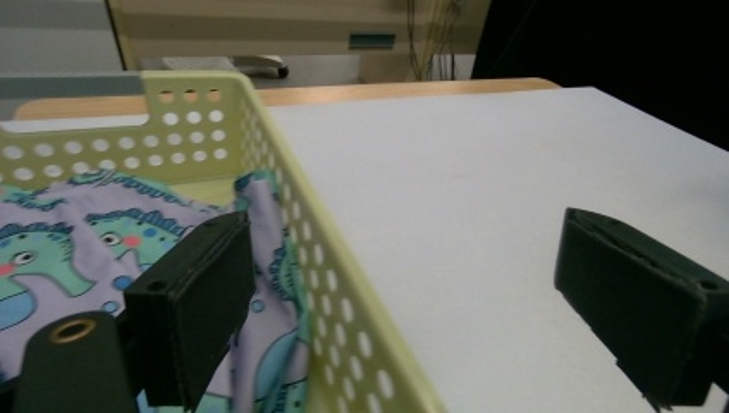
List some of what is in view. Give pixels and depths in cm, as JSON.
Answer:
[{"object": "basket", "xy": [329, 284], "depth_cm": 15.1}]

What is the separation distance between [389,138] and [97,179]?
0.258 metres

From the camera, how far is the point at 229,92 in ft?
0.860

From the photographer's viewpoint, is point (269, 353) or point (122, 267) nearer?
point (269, 353)

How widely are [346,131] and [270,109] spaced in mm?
90

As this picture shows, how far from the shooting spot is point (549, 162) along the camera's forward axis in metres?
0.402

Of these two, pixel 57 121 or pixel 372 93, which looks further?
pixel 372 93

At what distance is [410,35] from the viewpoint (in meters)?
1.574

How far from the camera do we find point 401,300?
23.1 cm

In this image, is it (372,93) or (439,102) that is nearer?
(439,102)

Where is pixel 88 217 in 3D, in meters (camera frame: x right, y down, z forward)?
(-0.150, 0.006, 0.201)

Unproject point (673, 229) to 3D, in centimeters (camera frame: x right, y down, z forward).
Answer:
(27.9, 2.1, 33.5)

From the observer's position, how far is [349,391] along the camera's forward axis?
0.468 feet

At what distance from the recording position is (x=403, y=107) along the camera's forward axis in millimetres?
461

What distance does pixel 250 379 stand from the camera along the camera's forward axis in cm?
14.4

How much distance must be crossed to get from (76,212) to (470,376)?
0.230 m

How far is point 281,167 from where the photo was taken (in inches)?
7.63

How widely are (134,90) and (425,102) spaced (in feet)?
1.112
